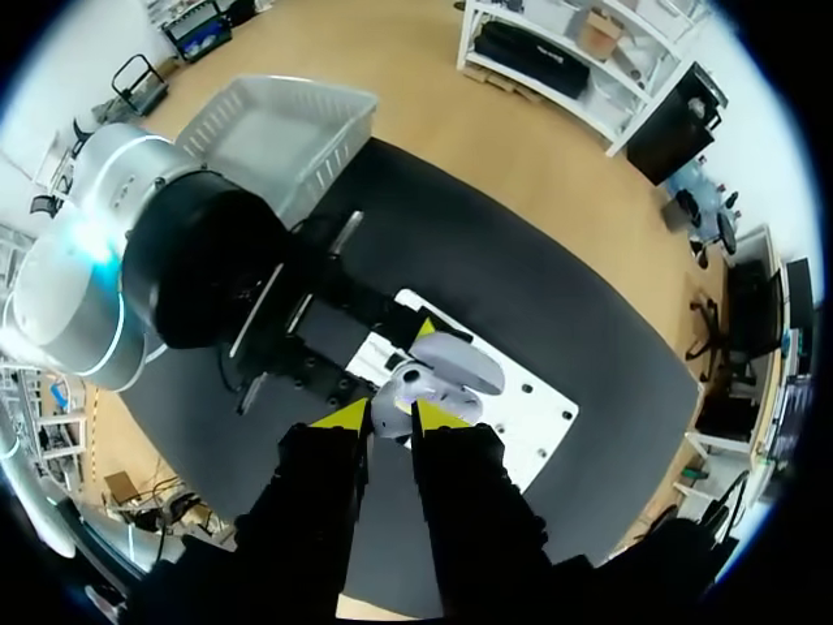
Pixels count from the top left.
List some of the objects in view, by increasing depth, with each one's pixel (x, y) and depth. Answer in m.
white perforated board: [531, 418]; 0.306 m
white plastic basket: [285, 141]; 0.384 m

